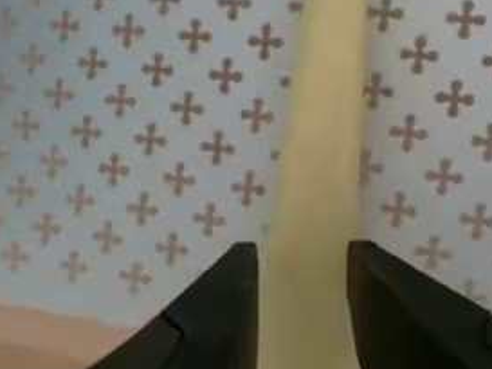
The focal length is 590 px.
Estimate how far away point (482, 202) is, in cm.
11.9
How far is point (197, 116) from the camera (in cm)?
13.1
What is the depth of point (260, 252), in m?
0.130
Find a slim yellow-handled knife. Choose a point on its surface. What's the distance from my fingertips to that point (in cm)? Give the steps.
Where the fingertips would meet: pixel (301, 266), depth ≈ 10.9 cm
Slim yellow-handled knife: pixel (316, 225), depth ≈ 11.7 cm
Forward = object depth − fingertip depth = 11.7 − 10.9 = 0.8 cm
Right of the fingertips ≈ 0.4 cm
Down from the fingertips ≈ -0.7 cm
Total distance = √(forward² + right² + down²) = √(0.8² + 0.4² + (-0.7)²) = 1.1 cm
